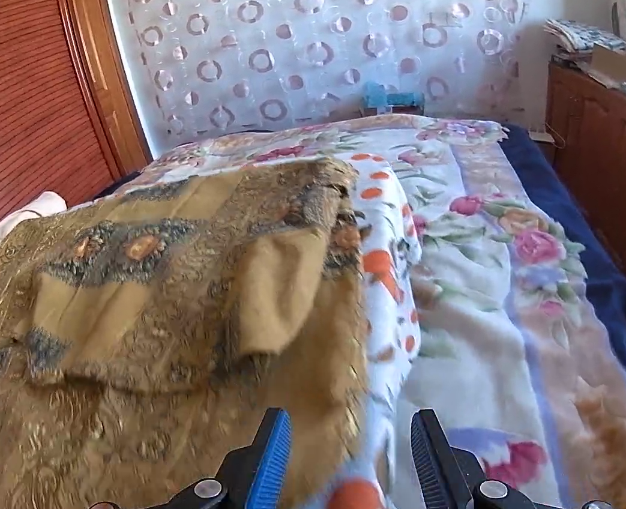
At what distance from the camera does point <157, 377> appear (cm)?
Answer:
20.8cm
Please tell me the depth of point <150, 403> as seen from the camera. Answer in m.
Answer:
0.193m
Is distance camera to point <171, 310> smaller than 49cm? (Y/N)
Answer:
Y
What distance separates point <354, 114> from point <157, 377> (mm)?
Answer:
2047mm
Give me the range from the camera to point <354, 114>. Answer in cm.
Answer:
202.4cm
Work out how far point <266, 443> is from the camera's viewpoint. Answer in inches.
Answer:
3.6in
